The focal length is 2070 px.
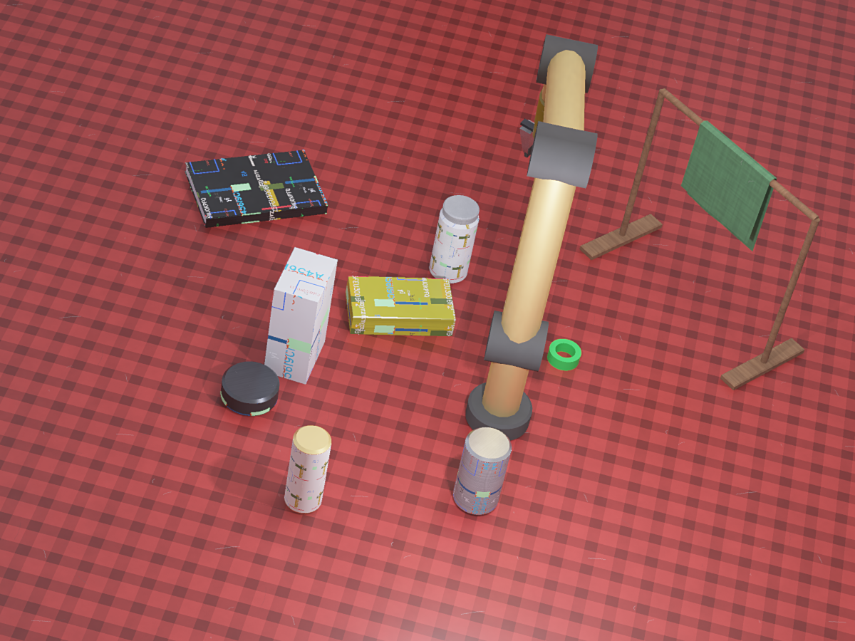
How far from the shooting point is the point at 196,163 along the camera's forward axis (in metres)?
3.39

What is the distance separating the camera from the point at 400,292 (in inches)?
126.41

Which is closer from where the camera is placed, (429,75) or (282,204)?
(282,204)

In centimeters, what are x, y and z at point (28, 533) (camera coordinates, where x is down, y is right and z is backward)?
(29.1, -54.4, -282.3)

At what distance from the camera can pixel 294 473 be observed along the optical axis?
2864 mm

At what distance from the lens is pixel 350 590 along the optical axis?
283.3 cm

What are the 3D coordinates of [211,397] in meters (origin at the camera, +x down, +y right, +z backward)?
(0.113, -0.318, -3.050)

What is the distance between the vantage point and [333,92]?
11.812 feet

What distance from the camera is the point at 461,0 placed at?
384.8 cm

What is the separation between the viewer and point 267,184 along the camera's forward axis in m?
3.38

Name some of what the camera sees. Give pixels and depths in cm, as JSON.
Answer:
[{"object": "can", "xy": [307, 468], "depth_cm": 284.6}, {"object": "box", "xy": [400, 306], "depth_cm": 318.8}]

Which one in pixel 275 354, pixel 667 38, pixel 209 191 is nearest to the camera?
pixel 275 354

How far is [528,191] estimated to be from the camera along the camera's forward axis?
3485 millimetres

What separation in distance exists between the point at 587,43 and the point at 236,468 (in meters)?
0.83

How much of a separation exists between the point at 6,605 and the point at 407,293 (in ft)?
2.71

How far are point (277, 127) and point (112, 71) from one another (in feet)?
1.01

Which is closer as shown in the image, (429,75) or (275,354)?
(275,354)

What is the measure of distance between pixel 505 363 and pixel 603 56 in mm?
1003
